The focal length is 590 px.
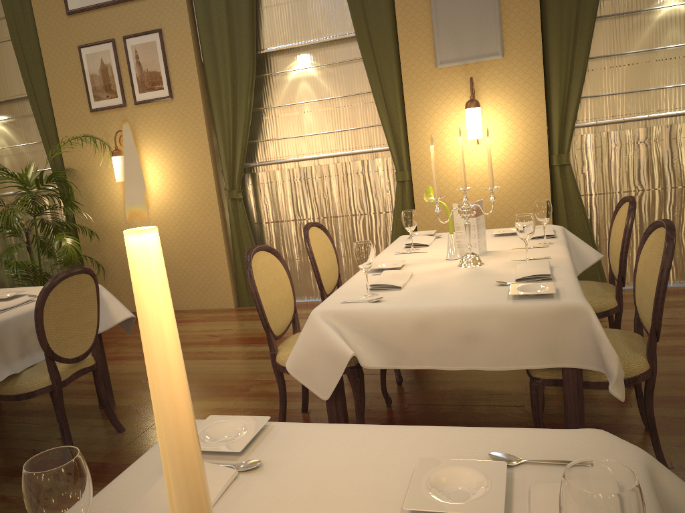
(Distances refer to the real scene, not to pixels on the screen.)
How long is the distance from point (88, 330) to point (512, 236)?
2.37 metres

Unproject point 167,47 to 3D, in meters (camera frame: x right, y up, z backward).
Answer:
(-1.58, 1.89, -5.36)

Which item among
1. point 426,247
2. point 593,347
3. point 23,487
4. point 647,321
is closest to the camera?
point 23,487

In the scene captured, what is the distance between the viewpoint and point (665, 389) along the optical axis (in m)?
2.96

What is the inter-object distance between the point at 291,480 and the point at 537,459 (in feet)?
1.51

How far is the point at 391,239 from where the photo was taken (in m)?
5.18

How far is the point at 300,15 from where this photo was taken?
5.08 meters

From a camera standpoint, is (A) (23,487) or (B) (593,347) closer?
(A) (23,487)

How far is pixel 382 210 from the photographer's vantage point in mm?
5269

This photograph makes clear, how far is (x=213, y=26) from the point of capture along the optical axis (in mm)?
5231

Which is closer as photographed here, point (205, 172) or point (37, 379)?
point (37, 379)

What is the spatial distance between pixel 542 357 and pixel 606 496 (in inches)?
62.1

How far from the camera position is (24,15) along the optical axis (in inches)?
227

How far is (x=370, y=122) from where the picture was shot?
5191 mm

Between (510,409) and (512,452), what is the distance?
1.92m

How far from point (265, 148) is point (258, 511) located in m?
4.76

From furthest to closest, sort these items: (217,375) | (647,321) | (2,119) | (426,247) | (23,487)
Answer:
(2,119), (217,375), (426,247), (647,321), (23,487)

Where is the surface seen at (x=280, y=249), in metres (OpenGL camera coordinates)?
(-0.59, 0.07, -5.64)

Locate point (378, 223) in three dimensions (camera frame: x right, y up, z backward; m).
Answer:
(0.32, 0.30, -5.30)

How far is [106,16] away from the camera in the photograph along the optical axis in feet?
18.0

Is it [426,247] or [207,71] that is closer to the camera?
[426,247]

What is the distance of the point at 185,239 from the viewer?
225 inches

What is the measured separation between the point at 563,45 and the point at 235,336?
3374 mm
